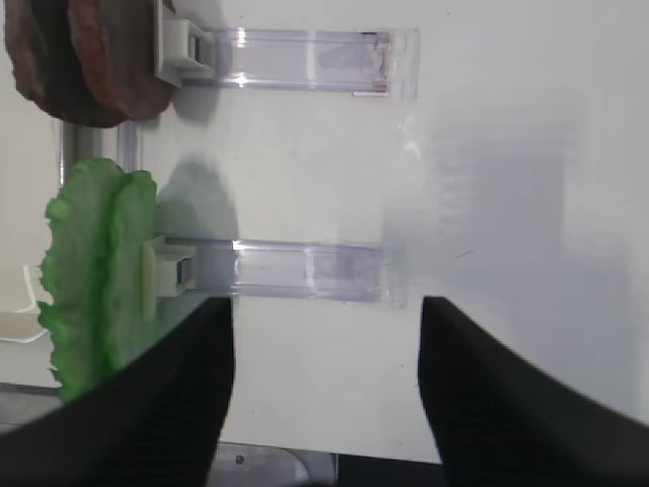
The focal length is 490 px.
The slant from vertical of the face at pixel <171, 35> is 68°.
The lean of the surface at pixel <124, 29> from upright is 3°.
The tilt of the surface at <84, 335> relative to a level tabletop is 90°.
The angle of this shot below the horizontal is 82°.
